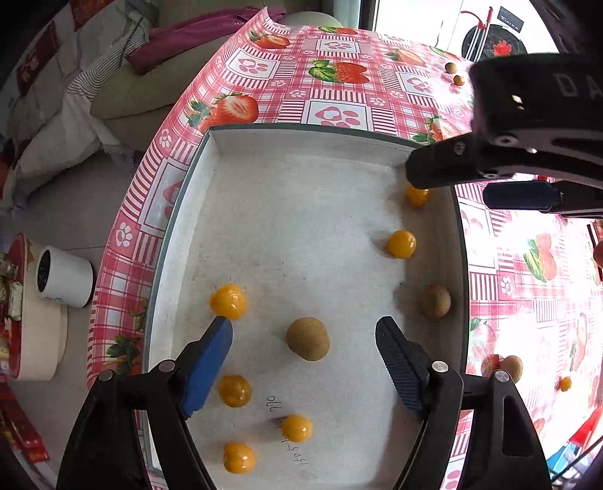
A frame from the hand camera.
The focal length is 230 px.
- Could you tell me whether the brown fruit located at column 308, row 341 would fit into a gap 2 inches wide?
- Yes.
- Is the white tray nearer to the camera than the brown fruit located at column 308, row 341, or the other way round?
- The brown fruit.
